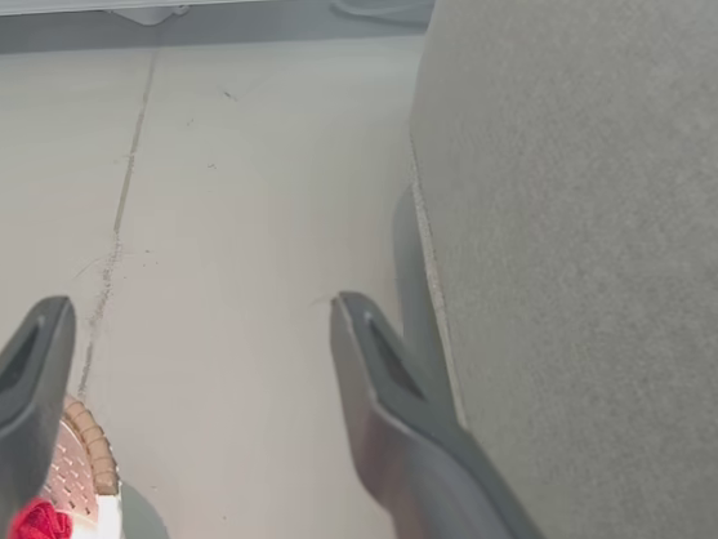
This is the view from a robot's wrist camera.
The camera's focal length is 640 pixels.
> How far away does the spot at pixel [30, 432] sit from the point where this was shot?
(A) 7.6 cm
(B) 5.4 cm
(A) 7.6 cm
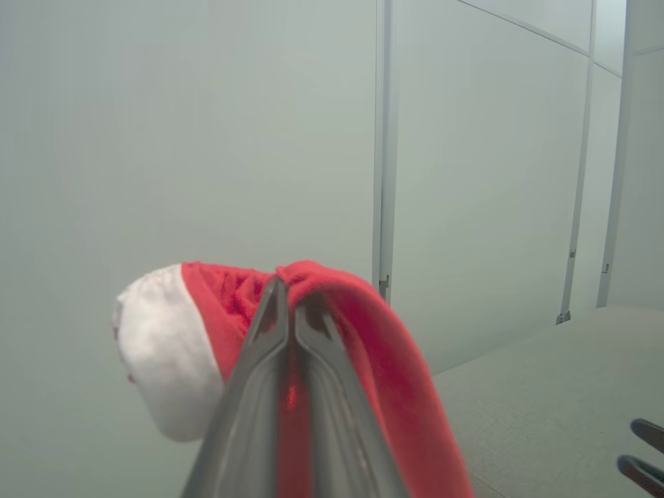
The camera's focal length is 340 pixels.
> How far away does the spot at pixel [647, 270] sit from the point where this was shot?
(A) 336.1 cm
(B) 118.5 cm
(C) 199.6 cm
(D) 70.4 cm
(B) 118.5 cm
